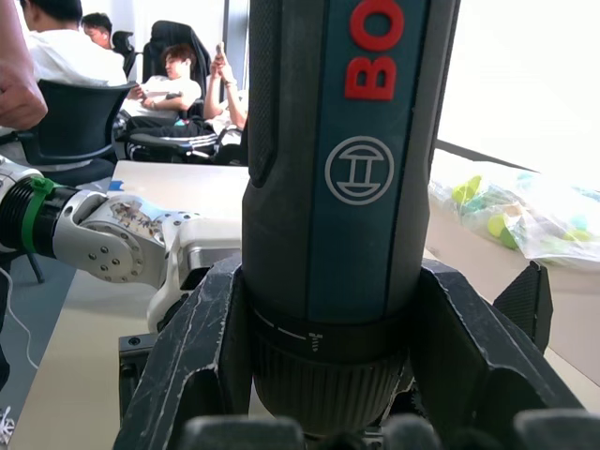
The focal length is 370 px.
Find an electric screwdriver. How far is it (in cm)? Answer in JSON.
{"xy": [349, 72], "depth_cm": 5.6}
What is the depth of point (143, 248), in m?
0.26
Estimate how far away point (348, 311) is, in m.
0.07
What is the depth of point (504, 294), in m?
0.15
